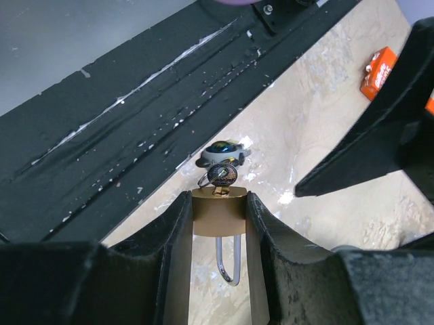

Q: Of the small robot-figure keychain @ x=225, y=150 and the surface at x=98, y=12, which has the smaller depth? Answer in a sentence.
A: Between the small robot-figure keychain @ x=225, y=150 and the surface at x=98, y=12, the one that comes first in depth is the small robot-figure keychain @ x=225, y=150.
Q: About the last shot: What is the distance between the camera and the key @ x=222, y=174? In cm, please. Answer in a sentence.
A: The key @ x=222, y=174 lies at roughly 14.0 centimetres from the camera.
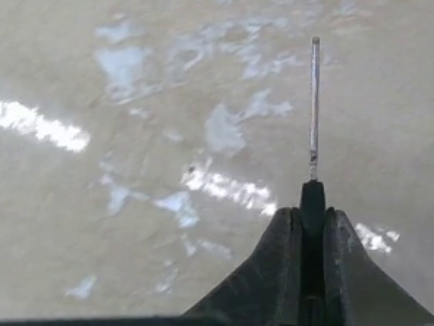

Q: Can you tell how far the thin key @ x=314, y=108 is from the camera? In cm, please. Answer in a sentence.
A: The camera sees the thin key @ x=314, y=108 at a depth of 22.6 centimetres.
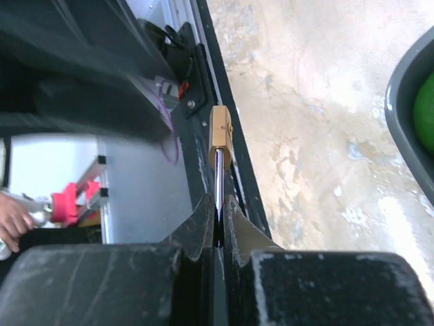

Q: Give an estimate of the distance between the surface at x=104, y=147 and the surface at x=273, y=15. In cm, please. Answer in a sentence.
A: In the real scene, the surface at x=104, y=147 and the surface at x=273, y=15 are separated by 69.1 centimetres, point to point.
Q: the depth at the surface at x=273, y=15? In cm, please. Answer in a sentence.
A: From where the picture was taken, the surface at x=273, y=15 is about 38.3 centimetres away.
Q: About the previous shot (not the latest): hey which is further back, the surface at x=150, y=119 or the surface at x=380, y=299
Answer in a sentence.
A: In terms of distance to the camera, between the surface at x=150, y=119 and the surface at x=380, y=299 the larger belongs to the surface at x=150, y=119.
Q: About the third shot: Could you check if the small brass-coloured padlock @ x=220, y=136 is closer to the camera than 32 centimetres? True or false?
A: True
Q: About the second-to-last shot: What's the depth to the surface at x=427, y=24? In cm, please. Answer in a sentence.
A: The camera sees the surface at x=427, y=24 at a depth of 22.3 centimetres.
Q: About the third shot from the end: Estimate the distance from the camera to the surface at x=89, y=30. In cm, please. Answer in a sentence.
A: The estimated depth of the surface at x=89, y=30 from the camera is 28.9 centimetres.
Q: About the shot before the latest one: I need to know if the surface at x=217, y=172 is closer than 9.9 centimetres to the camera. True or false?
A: False
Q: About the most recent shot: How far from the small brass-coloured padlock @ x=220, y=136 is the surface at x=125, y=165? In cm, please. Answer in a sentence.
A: The estimated distance from the small brass-coloured padlock @ x=220, y=136 to the surface at x=125, y=165 is 64.5 centimetres.
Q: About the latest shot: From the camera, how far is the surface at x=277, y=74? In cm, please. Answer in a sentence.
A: The surface at x=277, y=74 is at a depth of 37.1 centimetres.
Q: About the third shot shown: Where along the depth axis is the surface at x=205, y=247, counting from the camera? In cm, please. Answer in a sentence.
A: The camera's distance to the surface at x=205, y=247 comes out to 7.6 centimetres.
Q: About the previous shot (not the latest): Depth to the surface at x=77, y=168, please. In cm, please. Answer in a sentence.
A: The distance from the camera to the surface at x=77, y=168 is 24.2 centimetres.
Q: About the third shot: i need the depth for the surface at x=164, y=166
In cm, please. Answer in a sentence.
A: Along the camera's viewing axis, the surface at x=164, y=166 is 56.7 centimetres out.
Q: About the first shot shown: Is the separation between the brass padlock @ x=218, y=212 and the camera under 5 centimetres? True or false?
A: False
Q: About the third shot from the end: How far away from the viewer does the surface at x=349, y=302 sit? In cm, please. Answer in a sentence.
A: The surface at x=349, y=302 lies at roughly 3.1 centimetres from the camera.
